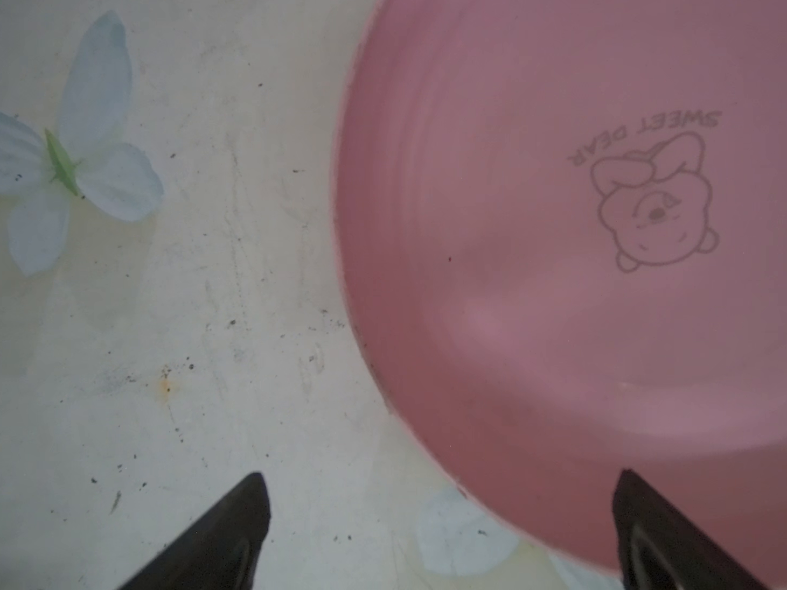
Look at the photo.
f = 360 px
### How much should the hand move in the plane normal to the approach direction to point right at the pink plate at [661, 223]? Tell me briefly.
Roughly 7.4 cm right and 5.1 cm up.

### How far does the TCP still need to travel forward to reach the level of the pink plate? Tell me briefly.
Approx. 5.3 cm.

